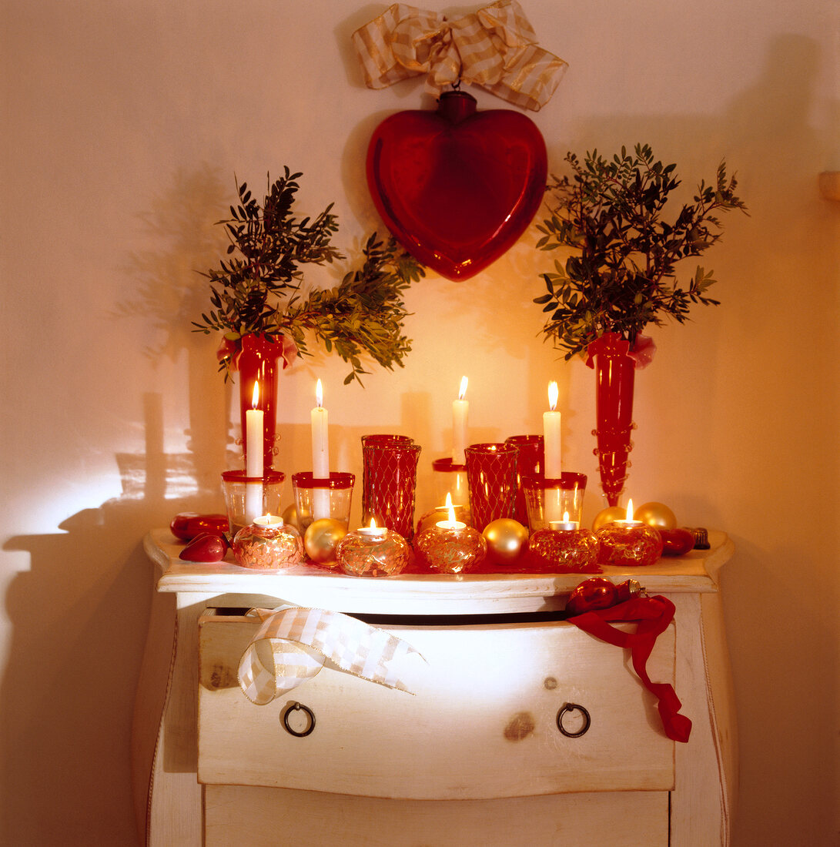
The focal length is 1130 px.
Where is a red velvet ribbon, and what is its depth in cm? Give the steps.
Location: (641, 649)
Edge pixels: (617, 604), (687, 740)
Span in pixels = √((687 − 617)² + (740 − 604)²) = 153 px
Physical span ≈ 17.7 cm
Depth = focal length × physical span / span in pixels = 1130 × 17.7 / 153 = 130.7 cm
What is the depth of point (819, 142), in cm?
168.2
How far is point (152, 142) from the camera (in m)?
1.68
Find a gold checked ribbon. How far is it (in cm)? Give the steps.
Location: (313, 648)
Edge pixels: (242, 654), (413, 648)
Span in pixels = √((413 − 242)² + (654 − 648)²) = 171 px
Physical span ≈ 19.5 cm
Depth = focal length × physical span / span in pixels = 1130 × 19.5 / 171 = 128.9 cm
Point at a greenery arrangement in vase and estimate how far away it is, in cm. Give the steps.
Location: (624, 276)
Edge pixels: (610, 505), (644, 146)
Span in pixels = √((644 − 610)² + (505 − 146)²) = 361 px
Physical span ≈ 50.0 cm
Depth = focal length × physical span / span in pixels = 1130 × 50.0 / 361 = 156.5 cm
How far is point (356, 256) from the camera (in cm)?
168.5
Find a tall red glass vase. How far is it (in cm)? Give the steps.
Location: (612, 410)
Edge pixels: (612, 332), (614, 505)
Span in pixels = √((614 − 612)² + (505 − 332)²) = 173 px
Physical span ≈ 23.8 cm
Depth = focal length × physical span / span in pixels = 1130 × 23.8 / 173 = 155.5 cm
